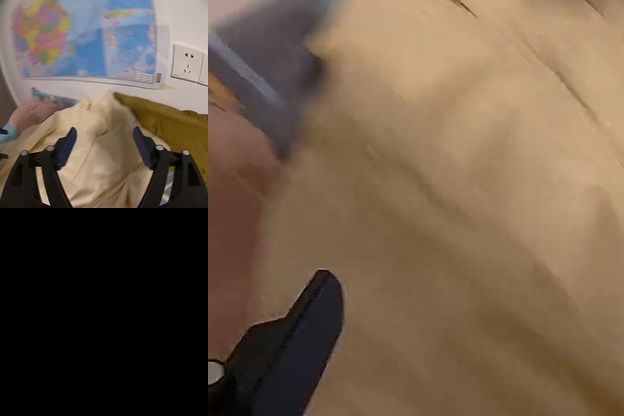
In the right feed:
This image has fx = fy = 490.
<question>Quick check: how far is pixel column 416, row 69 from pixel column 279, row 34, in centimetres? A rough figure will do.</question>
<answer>About 14 cm</answer>
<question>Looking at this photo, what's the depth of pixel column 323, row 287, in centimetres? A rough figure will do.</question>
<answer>About 10 cm</answer>
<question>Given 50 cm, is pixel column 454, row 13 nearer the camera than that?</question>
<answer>Yes</answer>
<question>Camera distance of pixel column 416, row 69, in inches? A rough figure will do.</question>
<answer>About 10 in</answer>
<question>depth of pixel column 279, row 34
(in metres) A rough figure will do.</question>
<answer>About 0.35 m</answer>
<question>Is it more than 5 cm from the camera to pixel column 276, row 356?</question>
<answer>Yes</answer>
